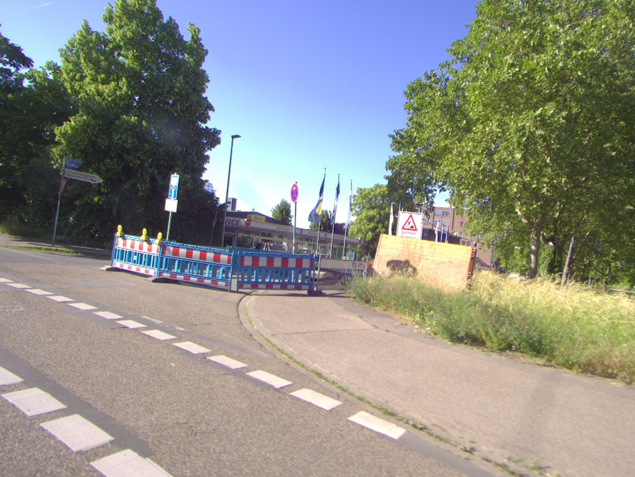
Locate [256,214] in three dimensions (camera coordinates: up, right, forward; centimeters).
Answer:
(258, -691, 4562)

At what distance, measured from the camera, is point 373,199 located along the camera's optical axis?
69965 millimetres

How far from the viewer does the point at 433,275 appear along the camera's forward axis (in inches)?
471

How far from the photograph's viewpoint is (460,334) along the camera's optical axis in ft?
21.6

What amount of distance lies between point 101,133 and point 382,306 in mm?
16731

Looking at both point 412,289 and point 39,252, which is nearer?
point 412,289

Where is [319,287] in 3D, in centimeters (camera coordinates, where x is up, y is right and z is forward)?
(-138, 7, 1133)

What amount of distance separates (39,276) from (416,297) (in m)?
8.68

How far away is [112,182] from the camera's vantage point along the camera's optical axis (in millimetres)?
20256

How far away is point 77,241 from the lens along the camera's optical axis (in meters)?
19.2

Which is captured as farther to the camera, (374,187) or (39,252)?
(374,187)

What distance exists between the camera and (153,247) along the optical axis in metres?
11.4

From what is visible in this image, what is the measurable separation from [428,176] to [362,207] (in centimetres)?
4516

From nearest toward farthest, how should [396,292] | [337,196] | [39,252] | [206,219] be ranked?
1. [396,292]
2. [39,252]
3. [206,219]
4. [337,196]

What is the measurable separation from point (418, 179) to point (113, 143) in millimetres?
15717

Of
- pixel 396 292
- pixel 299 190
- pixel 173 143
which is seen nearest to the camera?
pixel 396 292

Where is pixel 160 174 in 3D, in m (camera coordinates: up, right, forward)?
(3.16, -8.10, 20.91)

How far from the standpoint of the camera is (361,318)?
810 cm

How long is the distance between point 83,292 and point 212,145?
53.4 feet

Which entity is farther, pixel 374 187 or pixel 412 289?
pixel 374 187

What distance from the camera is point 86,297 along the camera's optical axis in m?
7.57

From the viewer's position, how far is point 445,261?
39.2 feet

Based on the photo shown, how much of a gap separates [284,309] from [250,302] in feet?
3.52
